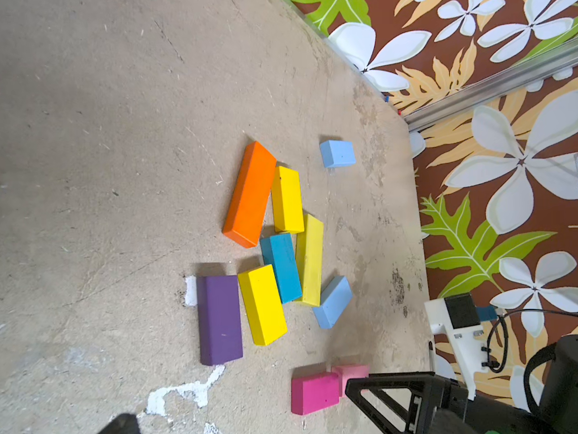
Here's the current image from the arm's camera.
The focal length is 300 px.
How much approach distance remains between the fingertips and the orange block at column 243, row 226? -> around 18 cm
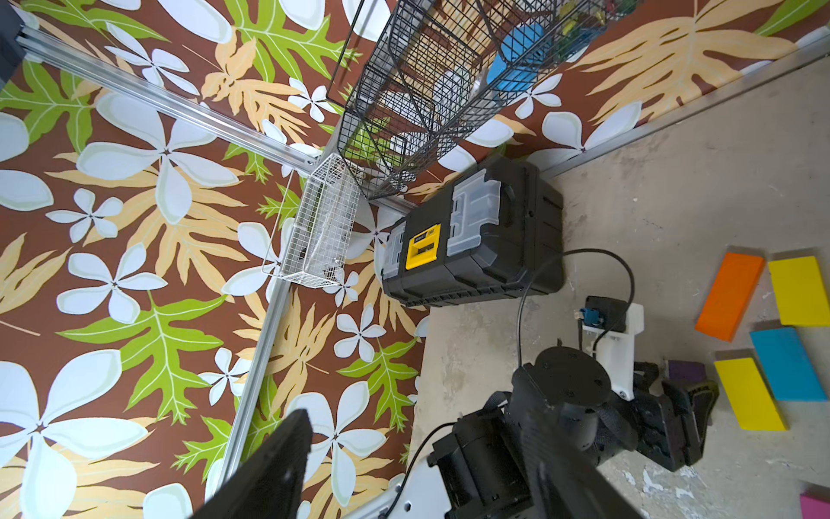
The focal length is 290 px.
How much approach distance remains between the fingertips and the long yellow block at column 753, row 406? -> around 13 cm
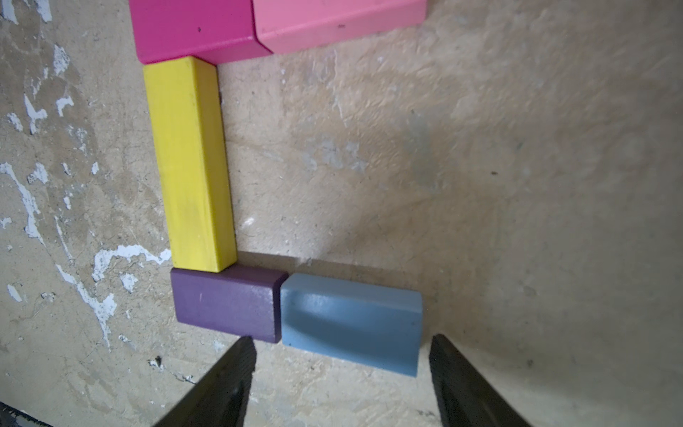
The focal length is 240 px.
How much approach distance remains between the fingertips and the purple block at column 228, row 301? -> around 2 cm
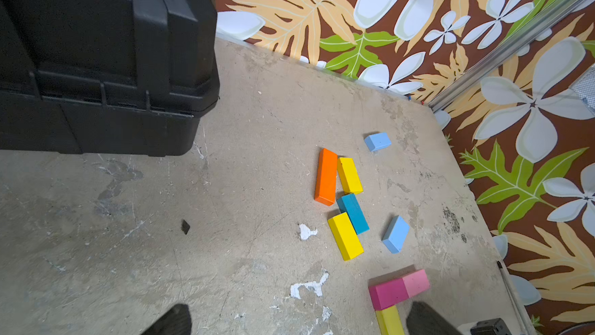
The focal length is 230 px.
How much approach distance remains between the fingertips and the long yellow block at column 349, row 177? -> around 29 cm
